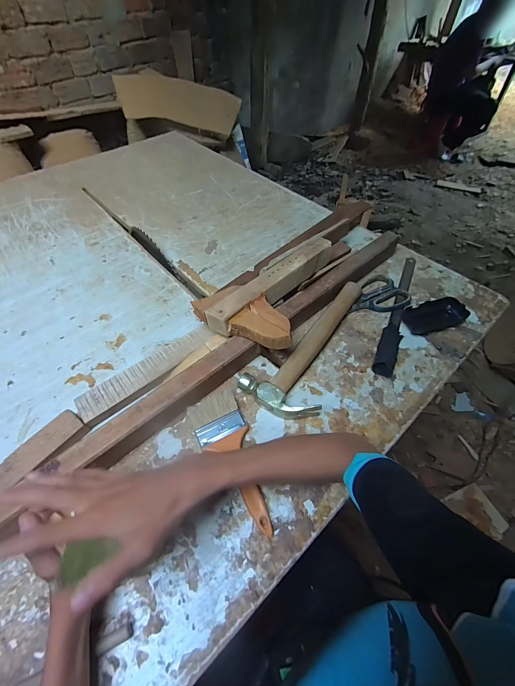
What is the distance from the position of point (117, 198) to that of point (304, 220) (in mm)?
525

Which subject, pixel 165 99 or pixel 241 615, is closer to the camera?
pixel 241 615

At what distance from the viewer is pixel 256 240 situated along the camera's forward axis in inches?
27.37

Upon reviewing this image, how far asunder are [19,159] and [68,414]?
4.707 ft

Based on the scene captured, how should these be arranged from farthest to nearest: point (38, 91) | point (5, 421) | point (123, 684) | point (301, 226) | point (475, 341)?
point (38, 91), point (301, 226), point (475, 341), point (5, 421), point (123, 684)

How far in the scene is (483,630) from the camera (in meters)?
0.164

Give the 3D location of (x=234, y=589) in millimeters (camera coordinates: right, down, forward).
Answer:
(-25, 268, 317)

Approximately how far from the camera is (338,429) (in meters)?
0.419

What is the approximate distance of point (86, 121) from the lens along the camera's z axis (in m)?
1.596

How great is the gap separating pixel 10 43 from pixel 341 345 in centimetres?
199.5

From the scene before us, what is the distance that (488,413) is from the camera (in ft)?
4.000

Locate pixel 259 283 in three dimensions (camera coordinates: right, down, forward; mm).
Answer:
(3, -98, 485)

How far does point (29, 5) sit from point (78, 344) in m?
1.827

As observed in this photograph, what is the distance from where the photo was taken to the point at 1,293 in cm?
58.9

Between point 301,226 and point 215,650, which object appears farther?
point 301,226

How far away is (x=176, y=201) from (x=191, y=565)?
2.675 ft

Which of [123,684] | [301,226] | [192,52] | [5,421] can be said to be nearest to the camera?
[123,684]

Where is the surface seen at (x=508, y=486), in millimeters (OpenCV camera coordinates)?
(911, 522, 1060)

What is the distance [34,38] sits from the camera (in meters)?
1.345

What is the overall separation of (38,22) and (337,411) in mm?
2126

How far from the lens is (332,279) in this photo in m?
0.542

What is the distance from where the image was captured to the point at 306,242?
562 millimetres
